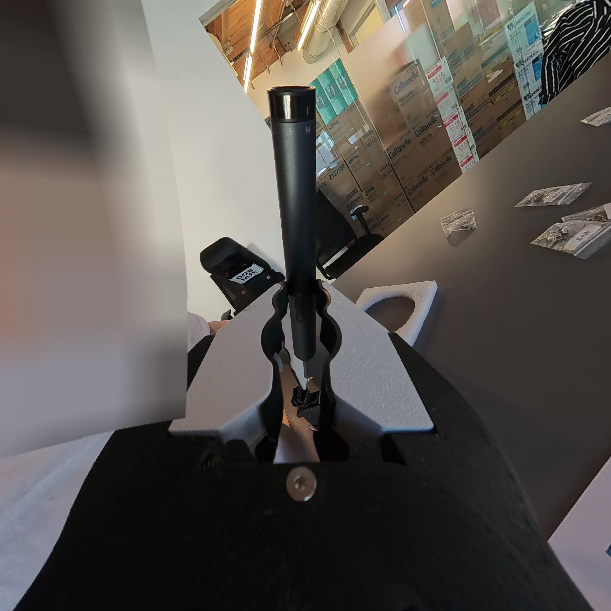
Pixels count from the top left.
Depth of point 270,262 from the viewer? 2.47 m
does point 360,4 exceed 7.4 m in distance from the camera No
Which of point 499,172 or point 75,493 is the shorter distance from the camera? Point 75,493
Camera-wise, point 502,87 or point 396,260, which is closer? Point 396,260
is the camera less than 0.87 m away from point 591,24 No
